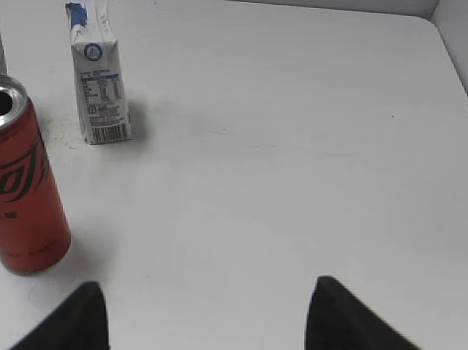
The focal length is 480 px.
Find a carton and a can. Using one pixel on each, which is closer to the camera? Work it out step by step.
Carton: pixel (99, 87), depth ≈ 40.9 cm
Can: pixel (4, 175), depth ≈ 28.8 cm
Depths: 28.8 < 40.9
Closer to the camera: can
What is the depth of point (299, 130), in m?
0.48
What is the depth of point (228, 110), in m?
0.50
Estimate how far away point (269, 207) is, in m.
0.42
